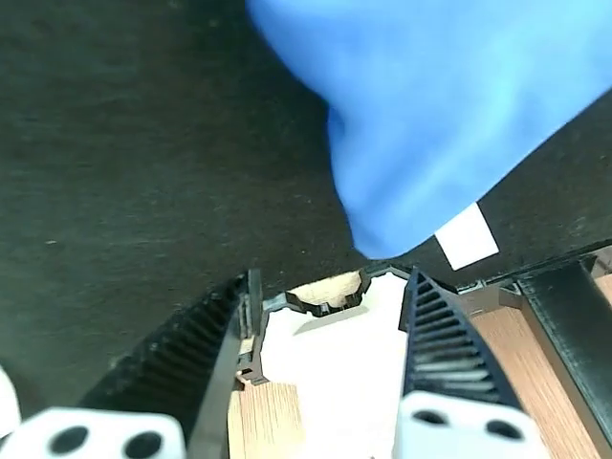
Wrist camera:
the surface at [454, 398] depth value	0.080 m.
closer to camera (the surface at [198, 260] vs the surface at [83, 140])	The surface at [83, 140].
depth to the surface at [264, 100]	0.147 m.
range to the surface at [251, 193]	0.186 m.
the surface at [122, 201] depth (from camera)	0.174 m.
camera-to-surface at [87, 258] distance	0.195 m.
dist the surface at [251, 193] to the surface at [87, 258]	0.080 m.
